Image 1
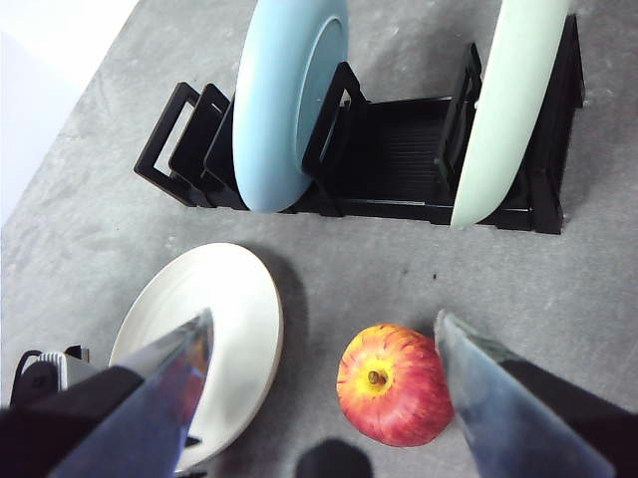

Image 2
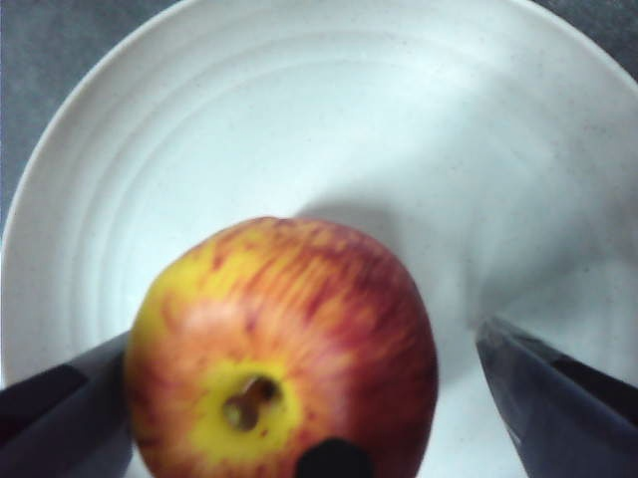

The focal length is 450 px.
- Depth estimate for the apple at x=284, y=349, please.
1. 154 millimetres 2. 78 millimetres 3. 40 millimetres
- 2
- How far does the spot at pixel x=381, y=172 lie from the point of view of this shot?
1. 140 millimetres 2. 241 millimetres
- 1
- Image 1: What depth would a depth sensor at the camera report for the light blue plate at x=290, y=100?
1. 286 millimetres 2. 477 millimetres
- 1
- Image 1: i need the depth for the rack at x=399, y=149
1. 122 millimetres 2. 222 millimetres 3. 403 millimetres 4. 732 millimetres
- 3
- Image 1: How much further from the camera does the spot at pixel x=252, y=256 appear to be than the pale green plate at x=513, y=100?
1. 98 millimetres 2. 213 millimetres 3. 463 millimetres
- 2
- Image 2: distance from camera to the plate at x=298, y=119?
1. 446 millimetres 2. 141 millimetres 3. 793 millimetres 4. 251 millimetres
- 2
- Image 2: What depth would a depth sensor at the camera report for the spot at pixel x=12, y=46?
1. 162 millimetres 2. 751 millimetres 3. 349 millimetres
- 1
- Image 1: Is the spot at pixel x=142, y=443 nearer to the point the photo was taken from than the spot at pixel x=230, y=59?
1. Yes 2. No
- 1
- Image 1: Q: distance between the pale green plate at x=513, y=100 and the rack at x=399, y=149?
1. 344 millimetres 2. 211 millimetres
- 2
